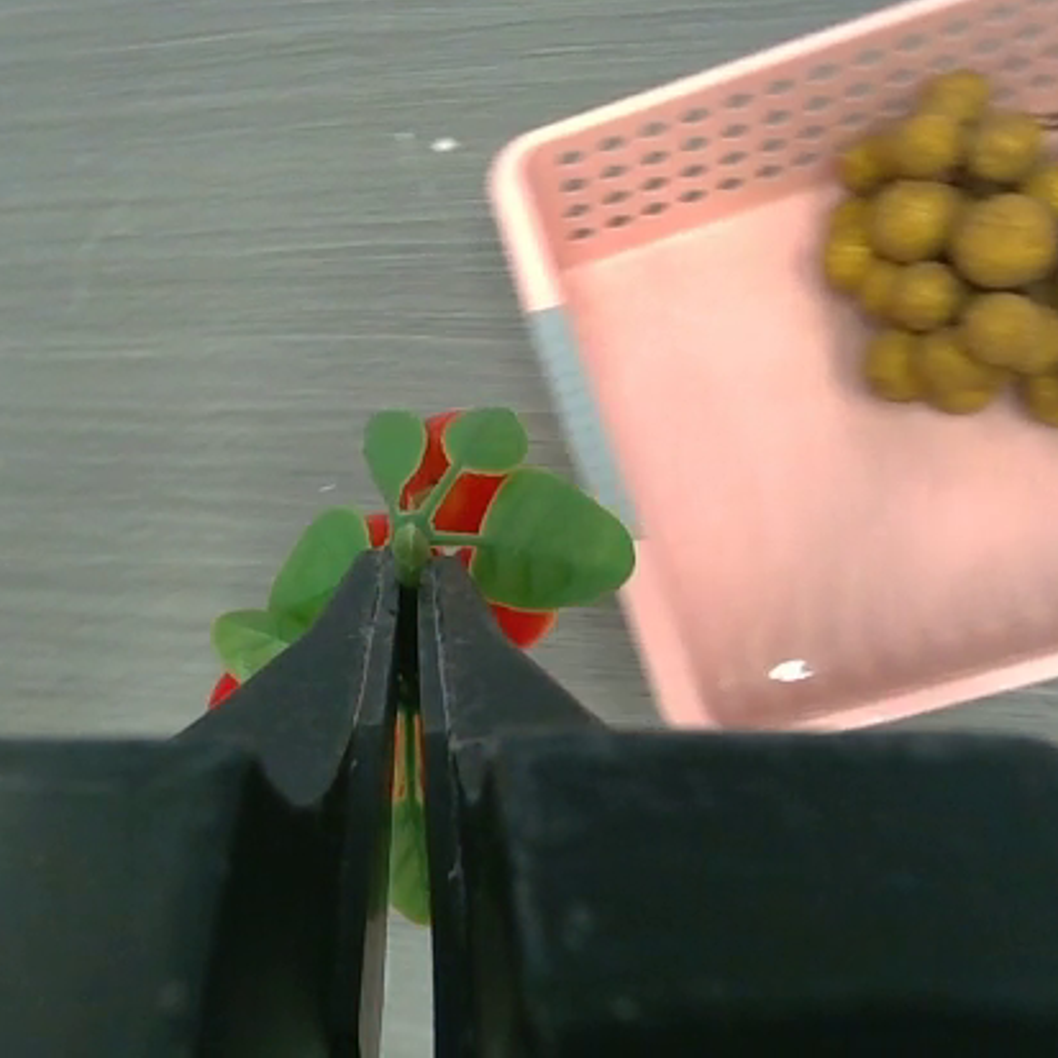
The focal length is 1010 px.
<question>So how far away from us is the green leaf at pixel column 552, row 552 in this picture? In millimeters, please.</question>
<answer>154</answer>
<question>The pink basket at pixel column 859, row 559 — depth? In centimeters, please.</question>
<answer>34.7</answer>
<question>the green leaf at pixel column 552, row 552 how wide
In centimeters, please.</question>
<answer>2.4</answer>
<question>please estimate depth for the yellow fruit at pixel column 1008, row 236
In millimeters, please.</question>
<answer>289</answer>
